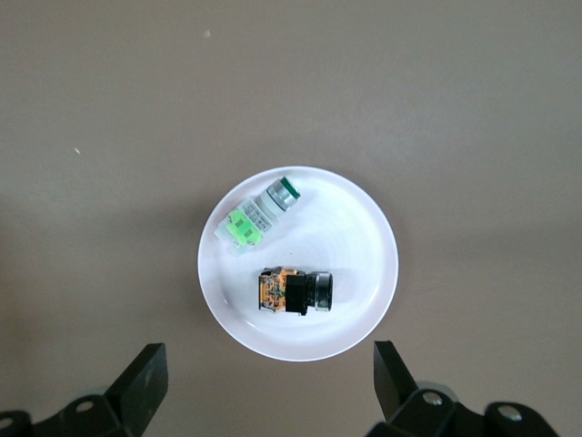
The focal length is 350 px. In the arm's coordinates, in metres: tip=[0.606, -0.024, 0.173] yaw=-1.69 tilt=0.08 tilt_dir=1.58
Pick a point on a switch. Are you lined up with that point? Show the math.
Switch: at (295, 291)
Going straight down, the gripper lands at: (293, 258)
Offset right in the image ≈ 0.003 m
Offset up in the image ≈ -0.024 m
Image right, in the arm's axes = (cos(yaw), sin(yaw)) = (cos(-1.69), sin(-1.69)) = (-0.119, -0.993)
Image up, in the arm's axes = (-sin(yaw), cos(yaw)) = (0.993, -0.119)
Move = offset right × image right + offset up × image up = 0.003 × (-0.119, -0.993) + (-0.024) × (0.993, -0.119) = (-0.024, 0.000) m
Goal = tip + move = (0.606, -0.024) + (-0.024, 0.000) = (0.582, -0.024) m
Distance to move = √((-0.024)² + 0.000²) = 0.024 m
Lined up (within 0.02 m)? 0.024 ≥ 0.02, so no
